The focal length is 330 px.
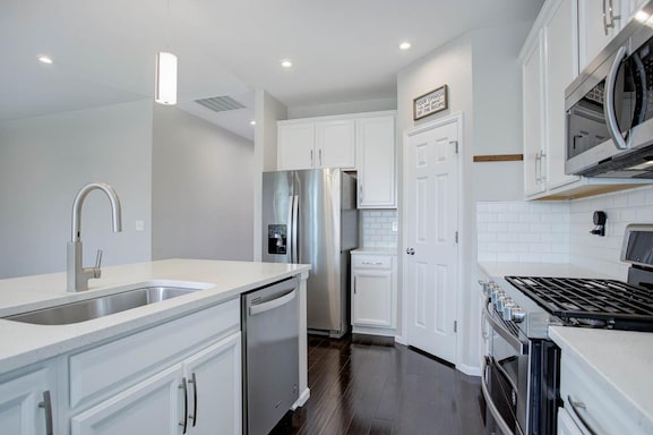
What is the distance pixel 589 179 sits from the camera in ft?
4.71

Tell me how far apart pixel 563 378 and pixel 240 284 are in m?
1.20

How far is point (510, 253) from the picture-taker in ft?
8.02

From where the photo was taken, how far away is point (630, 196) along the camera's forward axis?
160cm

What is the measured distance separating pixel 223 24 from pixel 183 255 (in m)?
3.20

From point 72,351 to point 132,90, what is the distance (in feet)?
13.0

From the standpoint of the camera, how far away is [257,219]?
12.7ft

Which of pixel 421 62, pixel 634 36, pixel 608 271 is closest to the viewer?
pixel 634 36

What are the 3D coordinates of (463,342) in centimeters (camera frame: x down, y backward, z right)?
(100, -258, 109)

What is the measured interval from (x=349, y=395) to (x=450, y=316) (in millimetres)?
1095

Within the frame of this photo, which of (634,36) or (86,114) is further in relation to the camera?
(86,114)

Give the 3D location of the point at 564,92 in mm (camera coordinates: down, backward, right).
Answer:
(-608, -1615, 1159)

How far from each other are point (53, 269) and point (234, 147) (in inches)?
128

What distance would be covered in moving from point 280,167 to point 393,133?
4.69ft

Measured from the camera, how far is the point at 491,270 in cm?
200

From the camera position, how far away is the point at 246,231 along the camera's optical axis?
628cm

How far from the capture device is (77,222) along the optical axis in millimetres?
1307

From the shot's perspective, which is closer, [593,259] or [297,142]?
[593,259]

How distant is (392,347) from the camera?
10.4 ft

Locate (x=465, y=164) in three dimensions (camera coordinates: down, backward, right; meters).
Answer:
(-0.42, -2.63, 1.11)

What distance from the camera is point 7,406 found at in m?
0.68

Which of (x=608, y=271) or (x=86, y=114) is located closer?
(x=608, y=271)

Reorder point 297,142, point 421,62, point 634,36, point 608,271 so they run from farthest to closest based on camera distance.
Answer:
point 297,142, point 421,62, point 608,271, point 634,36
